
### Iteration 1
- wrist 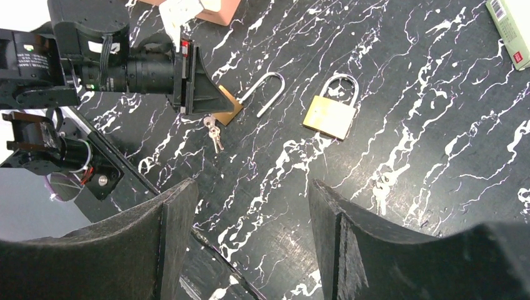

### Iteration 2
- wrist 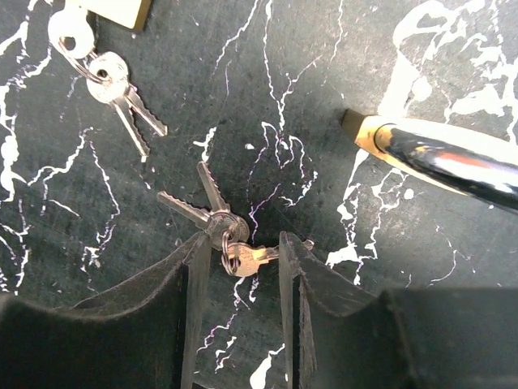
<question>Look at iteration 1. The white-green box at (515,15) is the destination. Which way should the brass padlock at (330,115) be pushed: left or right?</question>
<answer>right</answer>
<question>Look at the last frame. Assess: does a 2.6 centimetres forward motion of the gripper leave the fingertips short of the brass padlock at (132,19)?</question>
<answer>yes</answer>
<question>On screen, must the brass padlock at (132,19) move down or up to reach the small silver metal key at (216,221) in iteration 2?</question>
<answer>down</answer>
